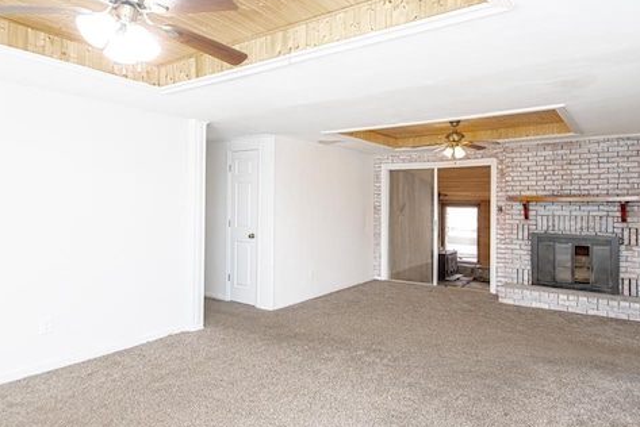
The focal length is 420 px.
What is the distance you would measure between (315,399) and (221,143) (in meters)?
3.99

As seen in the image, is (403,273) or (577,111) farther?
(403,273)

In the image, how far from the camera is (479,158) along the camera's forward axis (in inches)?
247

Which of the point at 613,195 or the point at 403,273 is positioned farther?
the point at 403,273

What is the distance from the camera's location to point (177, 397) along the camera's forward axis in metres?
2.94

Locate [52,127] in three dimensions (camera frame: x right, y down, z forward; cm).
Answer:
(-210, -68, 343)

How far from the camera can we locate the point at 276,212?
17.9ft

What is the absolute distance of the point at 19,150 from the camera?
3271 millimetres

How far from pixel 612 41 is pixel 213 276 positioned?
527cm

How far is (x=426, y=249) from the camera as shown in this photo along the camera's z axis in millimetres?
7569

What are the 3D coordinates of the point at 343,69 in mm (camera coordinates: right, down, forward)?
(154, -949, 2762)

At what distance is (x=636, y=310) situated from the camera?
473cm

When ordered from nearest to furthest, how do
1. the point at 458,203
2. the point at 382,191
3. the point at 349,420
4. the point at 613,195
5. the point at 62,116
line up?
1. the point at 349,420
2. the point at 62,116
3. the point at 613,195
4. the point at 382,191
5. the point at 458,203

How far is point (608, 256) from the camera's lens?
5.24 metres

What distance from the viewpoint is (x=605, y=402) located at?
2769mm

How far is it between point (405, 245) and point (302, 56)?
18.2 ft

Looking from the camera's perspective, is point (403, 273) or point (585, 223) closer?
point (585, 223)

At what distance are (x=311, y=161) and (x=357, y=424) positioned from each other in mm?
4029

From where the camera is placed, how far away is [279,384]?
10.3 feet

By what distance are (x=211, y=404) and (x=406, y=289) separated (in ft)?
13.8

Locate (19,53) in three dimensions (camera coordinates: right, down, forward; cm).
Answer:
(-181, -97, 264)

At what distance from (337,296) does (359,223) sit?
4.68ft

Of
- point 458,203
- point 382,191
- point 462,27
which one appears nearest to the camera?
point 462,27
